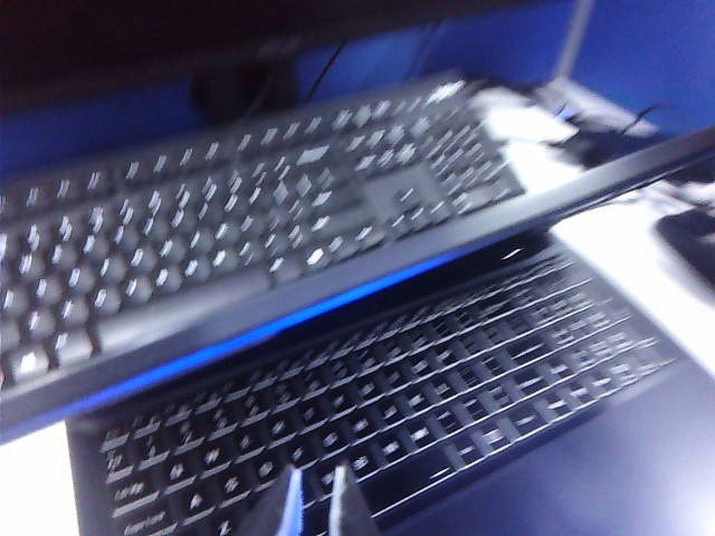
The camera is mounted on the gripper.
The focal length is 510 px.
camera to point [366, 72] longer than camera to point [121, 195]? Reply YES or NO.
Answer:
YES
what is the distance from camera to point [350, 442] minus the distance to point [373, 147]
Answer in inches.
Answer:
-5.6 inches
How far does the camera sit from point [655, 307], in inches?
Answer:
14.7 inches
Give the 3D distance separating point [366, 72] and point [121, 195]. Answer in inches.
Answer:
12.6 inches
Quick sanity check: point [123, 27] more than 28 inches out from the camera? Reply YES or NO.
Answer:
NO
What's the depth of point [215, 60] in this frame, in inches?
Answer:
12.8 inches
